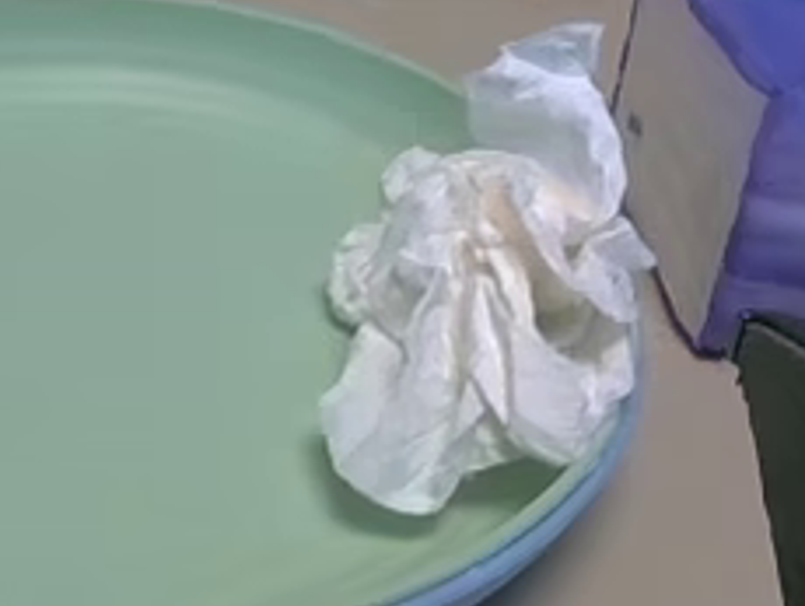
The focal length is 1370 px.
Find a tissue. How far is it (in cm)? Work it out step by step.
Location: (484, 295)
Edges: (478, 471), (501, 55)
Span in pixels = √((501 - 478)² + (471 - 55)²) = 417 px
True span ≈ 6.9 cm
Depth = focal length · true span / span in pixels = 1370 · 6.9 / 417 = 22.7 cm
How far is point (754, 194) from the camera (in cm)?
24.8
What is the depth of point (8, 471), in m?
0.222
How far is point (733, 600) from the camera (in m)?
0.213
